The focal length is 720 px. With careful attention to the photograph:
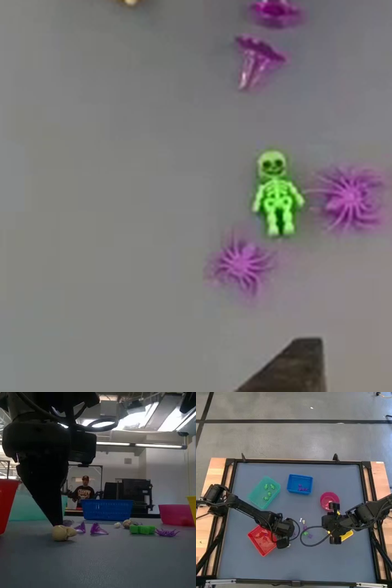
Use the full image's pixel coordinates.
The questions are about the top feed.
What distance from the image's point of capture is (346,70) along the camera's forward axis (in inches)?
12.51

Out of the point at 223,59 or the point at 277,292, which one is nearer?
the point at 277,292

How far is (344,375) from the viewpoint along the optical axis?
28.7 cm

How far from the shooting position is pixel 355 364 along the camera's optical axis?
0.29m

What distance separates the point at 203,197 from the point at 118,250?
40 millimetres

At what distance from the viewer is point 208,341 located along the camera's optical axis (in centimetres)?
29.4

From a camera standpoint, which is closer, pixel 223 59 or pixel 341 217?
pixel 341 217

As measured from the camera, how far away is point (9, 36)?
33.0 cm

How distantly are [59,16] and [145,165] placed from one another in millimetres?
74

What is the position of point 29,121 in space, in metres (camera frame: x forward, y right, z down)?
(0.321, -0.065, -0.030)

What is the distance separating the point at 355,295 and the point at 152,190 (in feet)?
0.31

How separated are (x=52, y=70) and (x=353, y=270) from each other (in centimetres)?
15.0

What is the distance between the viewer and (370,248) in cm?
29.8

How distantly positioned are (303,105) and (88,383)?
144mm

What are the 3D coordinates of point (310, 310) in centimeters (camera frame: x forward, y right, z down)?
(29.4, 4.7, 4.7)

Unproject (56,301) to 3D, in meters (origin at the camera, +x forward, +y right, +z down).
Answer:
(0.302, -0.053, 0.042)

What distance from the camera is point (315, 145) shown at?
310 mm

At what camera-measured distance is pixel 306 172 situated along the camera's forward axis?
30.8 centimetres

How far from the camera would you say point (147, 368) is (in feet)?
0.96

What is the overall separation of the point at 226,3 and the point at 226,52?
0.074ft
